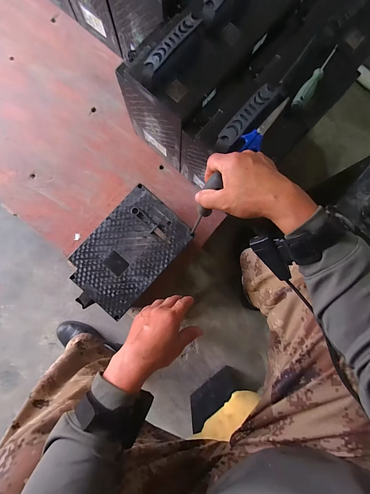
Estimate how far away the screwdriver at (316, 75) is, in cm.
44.1
